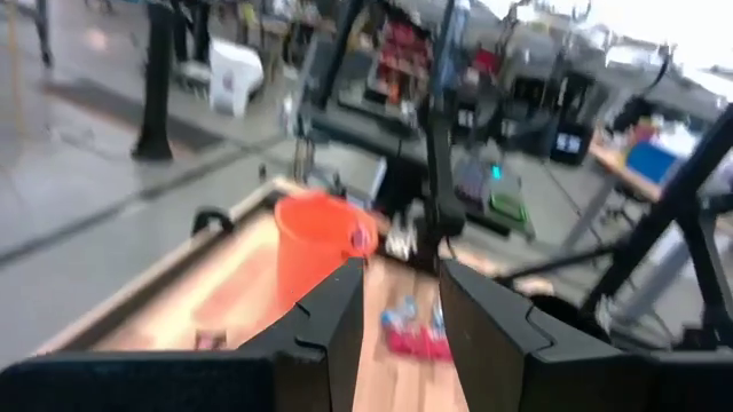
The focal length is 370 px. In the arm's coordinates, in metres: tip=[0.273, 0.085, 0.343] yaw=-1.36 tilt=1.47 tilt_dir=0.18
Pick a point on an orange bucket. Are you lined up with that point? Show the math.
Orange bucket: pixel (315, 245)
Where the gripper would land if lowered straight down: below the image
Error right in the image ≈ -0.021 m
Error up in the image ≈ 0.358 m
Image right, in the arm's axes = (cos(yaw), sin(yaw)) = (cos(-1.36), sin(-1.36)) = (0.209, -0.978)
Image up, in the arm's axes = (-sin(yaw), cos(yaw)) = (0.978, 0.209)
Move = error right * image right + error up * image up = -0.021 * (0.209, -0.978) + 0.358 * (0.978, 0.209) = (0.346, 0.095) m
Target = tip + move = (0.273, 0.085) + (0.346, 0.095) = (0.619, 0.180) m
Length of the move = sqrt(0.346^2 + 0.095^2) = 0.359 m
Lined up (within 0.02 m)? 0.359 >= 0.02, so no
